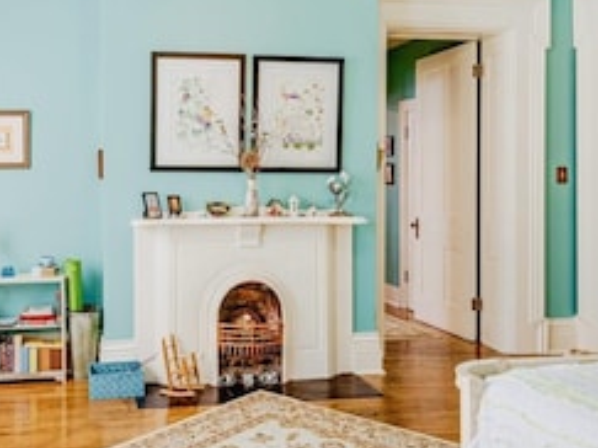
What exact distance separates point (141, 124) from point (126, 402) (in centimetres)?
162

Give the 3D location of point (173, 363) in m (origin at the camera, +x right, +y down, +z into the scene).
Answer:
(-0.76, 0.81, 3.97)

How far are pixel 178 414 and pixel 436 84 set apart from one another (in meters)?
3.68

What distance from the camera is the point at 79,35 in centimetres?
422

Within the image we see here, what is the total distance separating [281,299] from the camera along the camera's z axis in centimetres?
425

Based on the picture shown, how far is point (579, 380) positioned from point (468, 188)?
375cm

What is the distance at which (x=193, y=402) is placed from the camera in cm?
386

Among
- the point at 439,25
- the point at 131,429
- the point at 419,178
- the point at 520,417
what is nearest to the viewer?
the point at 520,417

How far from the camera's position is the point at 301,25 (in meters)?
4.27

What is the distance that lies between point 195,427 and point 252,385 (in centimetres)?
75

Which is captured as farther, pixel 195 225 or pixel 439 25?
pixel 439 25

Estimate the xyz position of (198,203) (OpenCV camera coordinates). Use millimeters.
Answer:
(-647, -133, 4181)

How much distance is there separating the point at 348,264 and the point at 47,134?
2097 mm

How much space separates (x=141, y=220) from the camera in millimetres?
3941

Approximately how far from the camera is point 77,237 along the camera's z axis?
4.33 metres

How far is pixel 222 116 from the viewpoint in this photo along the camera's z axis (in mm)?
4165

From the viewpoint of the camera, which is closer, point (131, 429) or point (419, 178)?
point (131, 429)

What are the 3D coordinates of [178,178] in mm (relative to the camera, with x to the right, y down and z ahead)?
(-763, -283, 4136)

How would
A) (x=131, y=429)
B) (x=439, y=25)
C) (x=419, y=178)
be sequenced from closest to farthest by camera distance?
(x=131, y=429) < (x=439, y=25) < (x=419, y=178)

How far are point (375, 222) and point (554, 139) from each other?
5.04 ft

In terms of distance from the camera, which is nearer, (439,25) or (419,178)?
(439,25)

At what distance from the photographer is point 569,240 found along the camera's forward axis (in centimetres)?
519

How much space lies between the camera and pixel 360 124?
14.6 feet
